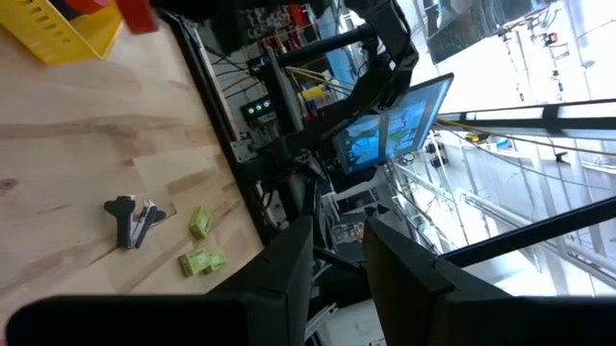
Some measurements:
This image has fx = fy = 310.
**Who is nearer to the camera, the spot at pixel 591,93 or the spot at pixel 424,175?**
spot at pixel 591,93

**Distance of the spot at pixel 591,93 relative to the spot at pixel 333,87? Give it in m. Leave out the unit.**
2.17

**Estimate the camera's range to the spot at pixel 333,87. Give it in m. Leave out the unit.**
1.50

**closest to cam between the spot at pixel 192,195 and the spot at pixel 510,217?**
spot at pixel 192,195

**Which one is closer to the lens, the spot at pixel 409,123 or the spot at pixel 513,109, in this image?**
spot at pixel 409,123

